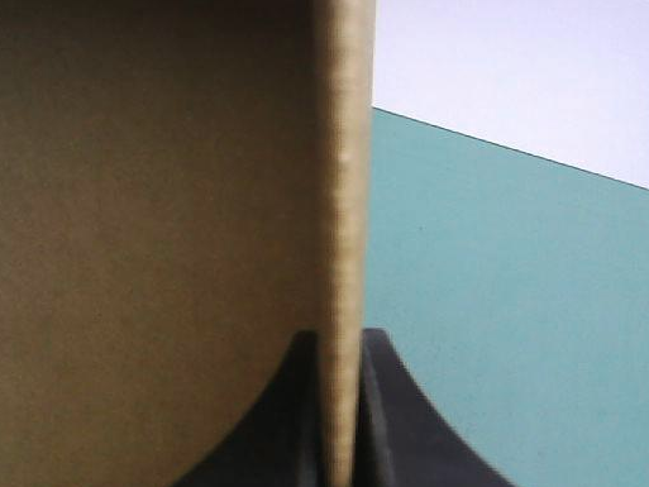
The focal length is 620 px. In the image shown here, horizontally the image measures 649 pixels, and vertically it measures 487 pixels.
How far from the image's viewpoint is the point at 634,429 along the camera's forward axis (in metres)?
0.542

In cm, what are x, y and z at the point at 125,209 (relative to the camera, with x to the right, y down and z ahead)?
(-5.3, -0.9, 16.9)

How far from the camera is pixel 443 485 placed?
0.072 metres

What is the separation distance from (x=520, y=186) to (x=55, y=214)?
1.862 feet

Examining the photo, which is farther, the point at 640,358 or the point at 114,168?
the point at 640,358

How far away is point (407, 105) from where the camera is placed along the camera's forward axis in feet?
2.668

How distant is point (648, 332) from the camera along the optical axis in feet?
1.941

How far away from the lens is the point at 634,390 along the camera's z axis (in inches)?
22.08

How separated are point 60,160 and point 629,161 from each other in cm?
81.9

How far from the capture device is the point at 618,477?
520mm

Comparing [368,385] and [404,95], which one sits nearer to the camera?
[368,385]

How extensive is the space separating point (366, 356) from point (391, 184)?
548 millimetres

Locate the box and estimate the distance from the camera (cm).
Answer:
(120,254), 17.2 cm

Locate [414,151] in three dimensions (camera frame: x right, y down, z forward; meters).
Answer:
(0.097, -0.100, 0.670)

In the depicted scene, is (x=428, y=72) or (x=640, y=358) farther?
(x=428, y=72)

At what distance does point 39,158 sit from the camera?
0.170 metres

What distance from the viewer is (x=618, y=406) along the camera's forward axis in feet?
1.808

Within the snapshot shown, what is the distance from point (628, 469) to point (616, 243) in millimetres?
223
